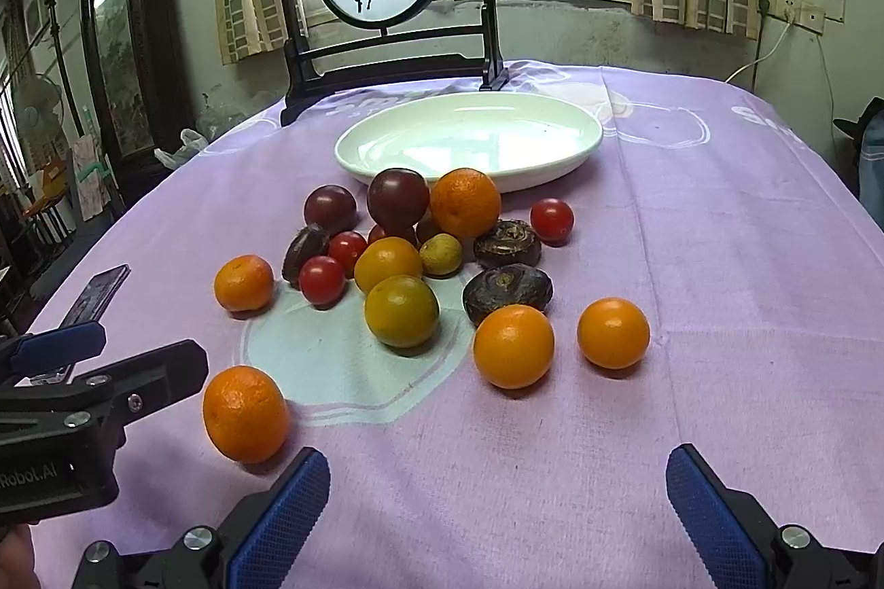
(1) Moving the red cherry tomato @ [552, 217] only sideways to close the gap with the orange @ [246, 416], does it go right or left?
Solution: left
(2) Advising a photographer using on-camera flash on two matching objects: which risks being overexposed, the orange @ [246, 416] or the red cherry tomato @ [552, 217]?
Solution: the orange
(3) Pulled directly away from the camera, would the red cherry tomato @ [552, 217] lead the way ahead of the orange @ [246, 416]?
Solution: yes
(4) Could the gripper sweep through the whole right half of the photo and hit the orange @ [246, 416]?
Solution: no
